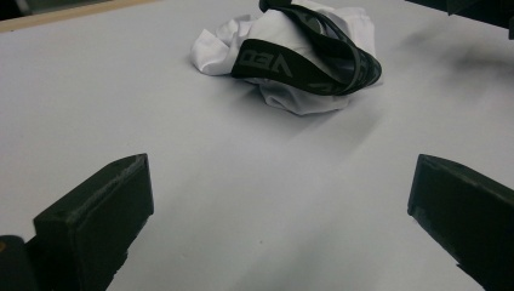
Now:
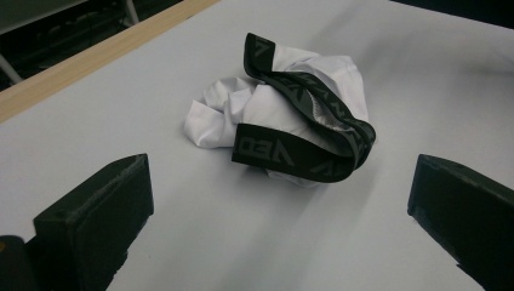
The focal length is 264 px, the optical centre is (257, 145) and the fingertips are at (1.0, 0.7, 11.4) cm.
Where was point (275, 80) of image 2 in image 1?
[286, 7]
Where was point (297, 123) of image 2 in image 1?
[302, 43]
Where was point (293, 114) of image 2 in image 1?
[299, 35]
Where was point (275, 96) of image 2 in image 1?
[284, 19]
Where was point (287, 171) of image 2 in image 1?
[284, 81]
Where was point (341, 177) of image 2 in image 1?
[338, 93]
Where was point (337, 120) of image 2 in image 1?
[343, 44]
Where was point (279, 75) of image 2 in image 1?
[291, 7]
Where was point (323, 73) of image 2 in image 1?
[335, 15]
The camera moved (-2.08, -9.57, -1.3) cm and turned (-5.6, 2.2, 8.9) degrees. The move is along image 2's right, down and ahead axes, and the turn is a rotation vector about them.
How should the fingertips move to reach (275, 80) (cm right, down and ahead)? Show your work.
In image 1: (286, 7)
Lens distortion: small
With the camera's turn undone = (286, 7) rotated by (5.6, -2.2, -8.9) degrees = (252, -30)
Shift in y = -30 − 80 = -110 px
Pixels from centre = -30 − 145 = -175 px
Depth = (focal length × move down − pixels from centre × move ahead) / shift = (264 × (-9.57) − (-175) × (-1.3)) / (-110) = (-2526.48 − 227.5) / (-110) = -2753.98 / (-110) = 25.0 cm
Right of the camera = (x − centre x) × depth / focal length = (275 − 257) × 25.0 / 264 = 1.7 cm
Down from the camera = (y − centre y) × depth / focal length = (80 − 145) × 25.0 / 264 = -6.2 cm
From the fingertips = (right, down, depth) − fingertips = (1.7, -6.2, 25.0) − (1.0, 0.7, 11.4) = (0.7, -6.9, 13.6) cm
If I closed now, would that point be between the fingertips? no
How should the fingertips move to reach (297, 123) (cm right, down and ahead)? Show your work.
In image 1: (302, 43)
Lens distortion: small
With the camera's turn undone = (302, 43) rotated by (5.6, -2.2, -8.9) degrees = (274, 7)
Shift in y = 7 − 123 = -116 px
Pixels from centre = 7 − 145 = -138 px
Depth = (focal length × move down − pixels from centre × move ahead) / shift = (264 × (-9.57) − (-138) × (-1.3)) / (-116) = (-2526.48 − 179.4) / (-116) = -2705.88 / (-116) = 23.3 cm
Right of the camera = (x − centre x) × depth / focal length = (297 − 257) × 23.3 / 264 = 3.5 cm
Down from the camera = (y − centre y) × depth / focal length = (123 − 145) × 23.3 / 264 = -1.9 cm
From the fingertips = (right, down, depth) − fingertips = (3.5, -1.9, 23.3) − (1.0, 0.7, 11.4) = (2.5, -2.6, 11.9) cm
If I closed now, would that point be between the fingertips? no
